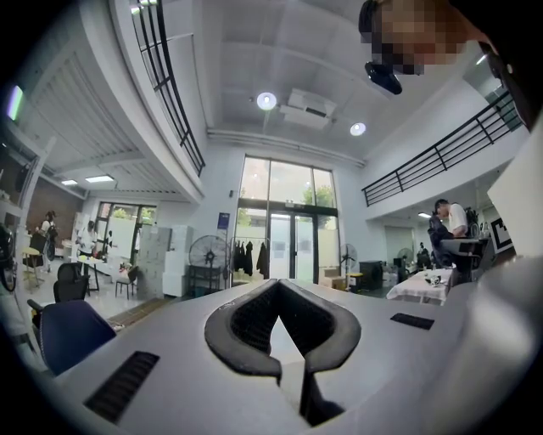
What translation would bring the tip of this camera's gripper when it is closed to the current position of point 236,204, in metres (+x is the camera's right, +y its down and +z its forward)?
(-1.147, -0.408, 3.494)

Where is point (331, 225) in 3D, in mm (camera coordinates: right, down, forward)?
(1975, 320, 4371)

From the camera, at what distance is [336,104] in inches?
114.85

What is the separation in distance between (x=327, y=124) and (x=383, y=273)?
18.481 ft

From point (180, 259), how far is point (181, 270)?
255 mm

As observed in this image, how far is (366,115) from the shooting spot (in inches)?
136.59

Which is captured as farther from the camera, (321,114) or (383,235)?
(383,235)

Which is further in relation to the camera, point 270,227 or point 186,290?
point 270,227

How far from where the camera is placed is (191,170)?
238.8cm

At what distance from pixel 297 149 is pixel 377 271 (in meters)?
4.829

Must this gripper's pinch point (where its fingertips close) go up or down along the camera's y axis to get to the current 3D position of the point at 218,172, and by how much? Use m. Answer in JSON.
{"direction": "up", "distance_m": 1.453}

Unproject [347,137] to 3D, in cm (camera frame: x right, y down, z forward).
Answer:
(303.2, -337.2, 454.1)

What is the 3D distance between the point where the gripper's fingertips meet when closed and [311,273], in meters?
4.219

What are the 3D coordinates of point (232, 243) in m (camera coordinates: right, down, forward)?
(-1.123, 0.702, 3.233)

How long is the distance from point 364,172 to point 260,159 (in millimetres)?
4361

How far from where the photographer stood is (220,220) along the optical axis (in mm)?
3366

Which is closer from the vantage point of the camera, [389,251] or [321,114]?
[321,114]

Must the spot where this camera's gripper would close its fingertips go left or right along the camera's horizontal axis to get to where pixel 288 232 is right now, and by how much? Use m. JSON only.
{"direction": "right", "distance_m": 0.373}

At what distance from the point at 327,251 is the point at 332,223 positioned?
3.466 ft

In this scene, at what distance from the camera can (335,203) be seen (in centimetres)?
464.1

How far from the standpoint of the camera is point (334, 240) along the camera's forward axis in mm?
4237

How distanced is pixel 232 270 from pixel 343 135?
630.2 centimetres

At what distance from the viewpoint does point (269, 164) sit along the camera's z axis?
4444 mm

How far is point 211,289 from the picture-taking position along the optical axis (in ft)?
8.563

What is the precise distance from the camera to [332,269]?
3.448 meters
